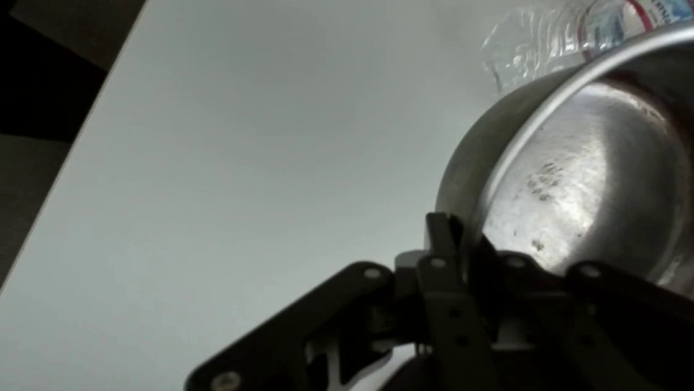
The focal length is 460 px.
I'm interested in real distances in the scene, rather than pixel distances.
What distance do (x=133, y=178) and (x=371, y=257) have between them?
0.548 feet

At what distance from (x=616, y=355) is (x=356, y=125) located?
0.25 metres

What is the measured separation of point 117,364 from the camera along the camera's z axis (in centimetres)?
30.5

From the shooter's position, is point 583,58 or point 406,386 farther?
point 583,58

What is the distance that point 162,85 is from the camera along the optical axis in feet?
0.99

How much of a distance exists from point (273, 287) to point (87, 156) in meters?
0.15

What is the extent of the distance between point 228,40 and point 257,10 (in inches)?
1.09

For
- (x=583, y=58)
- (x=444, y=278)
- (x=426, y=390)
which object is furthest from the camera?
(x=583, y=58)

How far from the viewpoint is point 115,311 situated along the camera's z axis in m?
0.30

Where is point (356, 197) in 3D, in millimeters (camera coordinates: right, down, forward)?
(7, 1, 320)

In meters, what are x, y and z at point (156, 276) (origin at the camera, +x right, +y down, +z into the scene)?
(-0.125, 0.053, 0.306)

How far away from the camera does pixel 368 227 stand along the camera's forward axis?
0.32 m

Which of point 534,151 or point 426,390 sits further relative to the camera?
point 534,151

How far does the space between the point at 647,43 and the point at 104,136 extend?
298mm

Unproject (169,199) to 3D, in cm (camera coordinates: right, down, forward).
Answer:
(-11.6, 0.3, 30.5)

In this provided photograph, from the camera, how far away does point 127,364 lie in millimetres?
306

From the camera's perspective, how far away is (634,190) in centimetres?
20.0

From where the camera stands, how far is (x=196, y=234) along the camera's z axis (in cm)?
30.8

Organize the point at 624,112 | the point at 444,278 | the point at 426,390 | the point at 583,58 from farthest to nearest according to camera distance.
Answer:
1. the point at 583,58
2. the point at 624,112
3. the point at 444,278
4. the point at 426,390

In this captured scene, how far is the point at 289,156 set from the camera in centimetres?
31.3

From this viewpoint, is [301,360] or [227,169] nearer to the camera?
[301,360]

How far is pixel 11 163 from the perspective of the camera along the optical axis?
43.28 inches

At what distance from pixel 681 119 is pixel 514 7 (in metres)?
0.18
